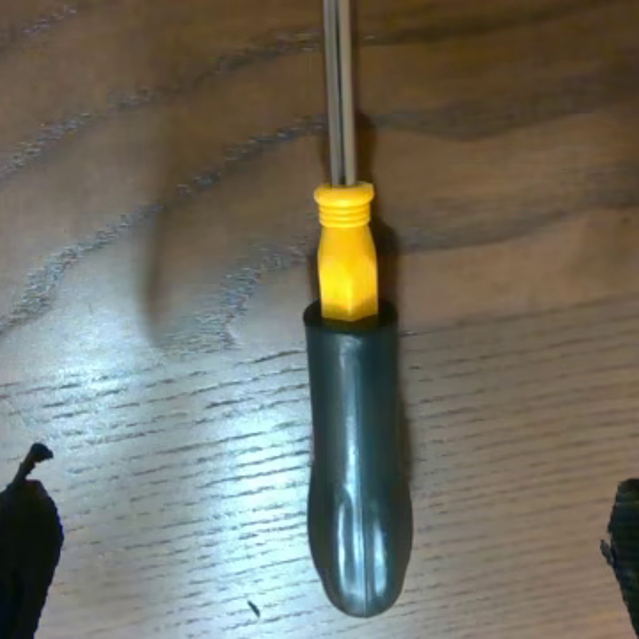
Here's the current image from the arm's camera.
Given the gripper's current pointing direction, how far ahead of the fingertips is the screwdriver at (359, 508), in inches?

approximately 0.8 inches

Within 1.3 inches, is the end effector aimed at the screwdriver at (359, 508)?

yes

